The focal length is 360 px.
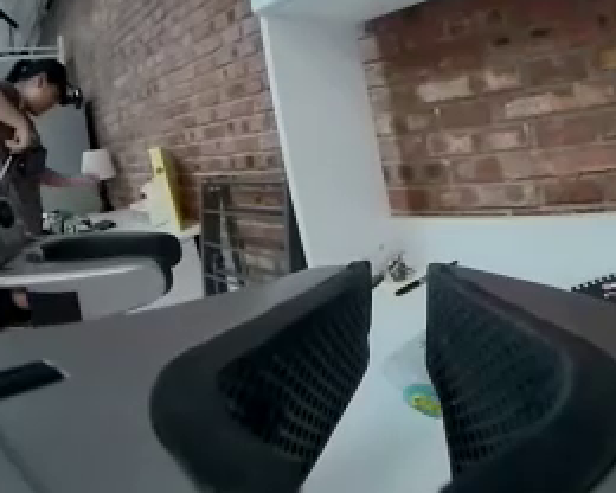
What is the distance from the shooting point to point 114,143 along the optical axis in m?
2.09

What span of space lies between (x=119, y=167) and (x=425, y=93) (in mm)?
2012

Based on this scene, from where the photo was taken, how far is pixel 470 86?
0.59 m

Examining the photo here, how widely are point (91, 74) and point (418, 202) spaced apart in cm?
239.9

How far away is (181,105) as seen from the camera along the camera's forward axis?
4.497 ft

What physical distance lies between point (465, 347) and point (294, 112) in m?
0.53

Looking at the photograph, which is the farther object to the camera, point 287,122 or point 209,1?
point 209,1

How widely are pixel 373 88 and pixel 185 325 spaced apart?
2.518ft

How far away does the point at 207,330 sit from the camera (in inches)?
3.39

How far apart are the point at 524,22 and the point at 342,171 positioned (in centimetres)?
44.0

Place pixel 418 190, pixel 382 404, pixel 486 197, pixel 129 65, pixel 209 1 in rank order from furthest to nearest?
pixel 129 65 → pixel 209 1 → pixel 418 190 → pixel 486 197 → pixel 382 404

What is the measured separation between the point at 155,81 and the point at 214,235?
0.78 metres

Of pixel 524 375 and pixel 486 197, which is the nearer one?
pixel 524 375

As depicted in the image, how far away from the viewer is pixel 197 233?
143.8 centimetres

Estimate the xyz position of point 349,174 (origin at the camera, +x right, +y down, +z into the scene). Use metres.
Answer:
(0.075, -0.132, 0.670)

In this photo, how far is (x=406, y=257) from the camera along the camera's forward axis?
0.73 metres

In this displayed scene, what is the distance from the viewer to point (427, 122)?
68.7cm

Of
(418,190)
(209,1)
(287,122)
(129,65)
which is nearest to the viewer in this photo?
(287,122)

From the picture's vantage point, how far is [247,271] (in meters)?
1.40

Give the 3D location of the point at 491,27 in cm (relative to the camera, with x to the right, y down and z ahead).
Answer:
(32.8, -38.1, 50.5)

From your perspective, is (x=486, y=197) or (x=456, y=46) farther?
(x=486, y=197)

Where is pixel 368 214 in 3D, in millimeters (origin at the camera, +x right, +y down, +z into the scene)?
(118, -60, 723)

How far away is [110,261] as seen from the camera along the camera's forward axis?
0.21m
